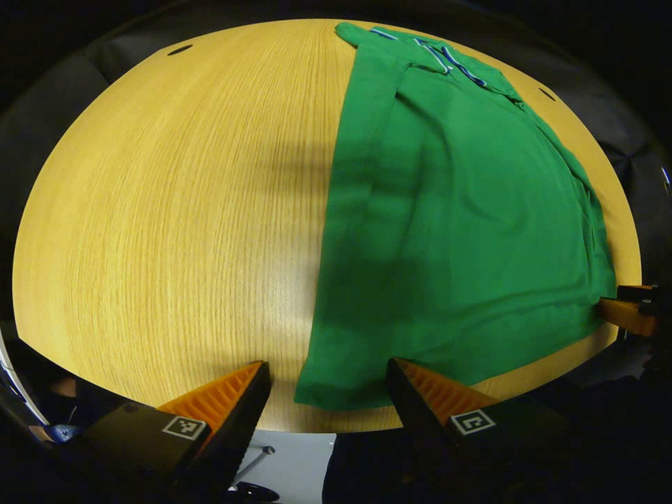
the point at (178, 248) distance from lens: 126 millimeters
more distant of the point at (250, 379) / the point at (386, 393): the point at (386, 393)
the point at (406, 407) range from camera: 90 millimeters
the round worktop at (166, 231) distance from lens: 126 millimeters
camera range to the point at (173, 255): 125 millimeters
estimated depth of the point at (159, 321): 119 millimeters
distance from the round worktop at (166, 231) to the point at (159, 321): 76 millimeters
